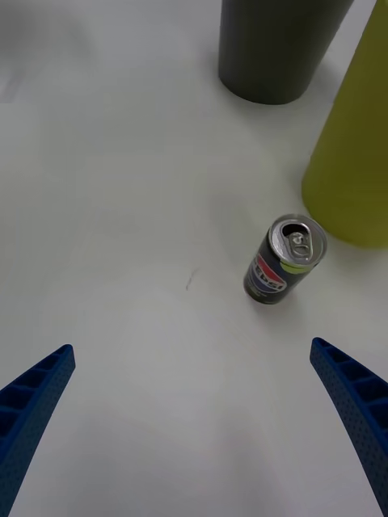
Seen from the camera, the gray bin at (280, 48) lies at a depth of 0.425 m.
Measured across, the can at (284, 258) comes to 0.048 m.
Measured point to point, the green bin at (356, 162) and the can at (284, 258) are 0.135 m apart.
